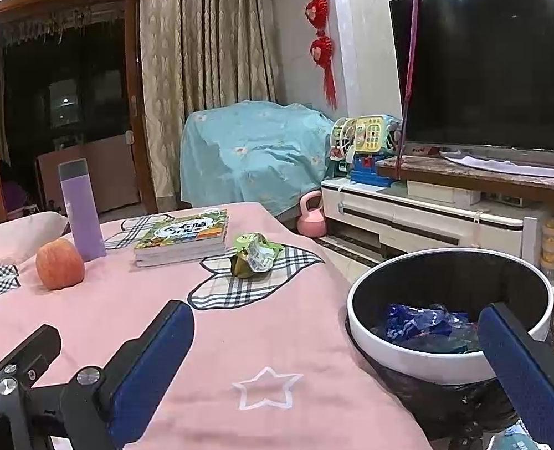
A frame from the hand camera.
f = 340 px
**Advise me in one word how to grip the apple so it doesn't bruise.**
Gently

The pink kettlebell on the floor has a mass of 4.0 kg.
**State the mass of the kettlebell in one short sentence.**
The kettlebell has a mass of 4.0 kg.

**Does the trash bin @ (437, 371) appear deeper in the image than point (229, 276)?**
No

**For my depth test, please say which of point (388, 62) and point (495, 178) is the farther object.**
Point (388, 62)

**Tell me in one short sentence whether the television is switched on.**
No, the television screen is dark.

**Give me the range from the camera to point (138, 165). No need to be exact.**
Roughly 9 ft

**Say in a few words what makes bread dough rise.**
Gas produced by yeast

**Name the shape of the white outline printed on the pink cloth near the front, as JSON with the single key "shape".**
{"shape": "star"}

